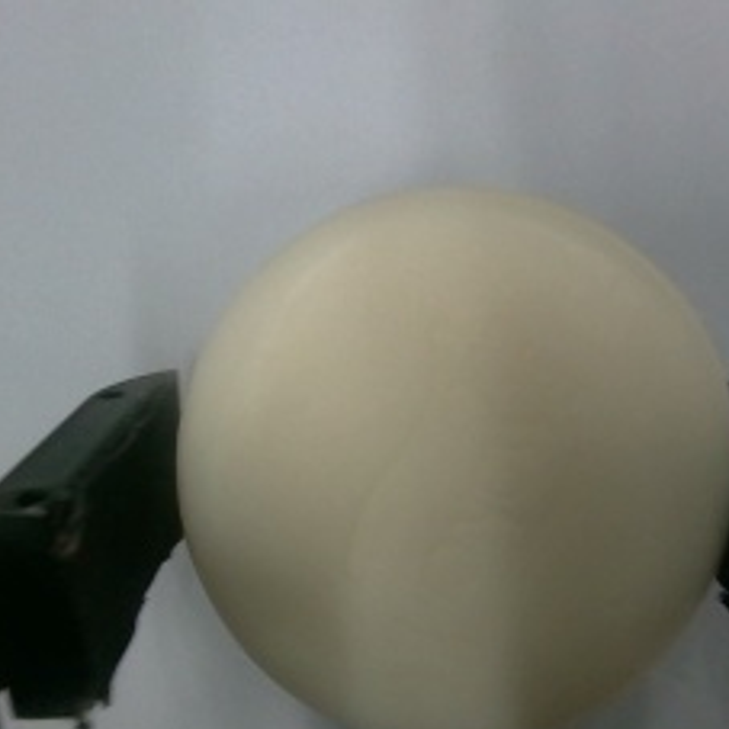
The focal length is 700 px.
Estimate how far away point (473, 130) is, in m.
0.11
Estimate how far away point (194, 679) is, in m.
0.12
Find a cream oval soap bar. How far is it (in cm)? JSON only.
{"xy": [460, 428], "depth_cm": 6.4}
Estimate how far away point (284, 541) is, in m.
0.07
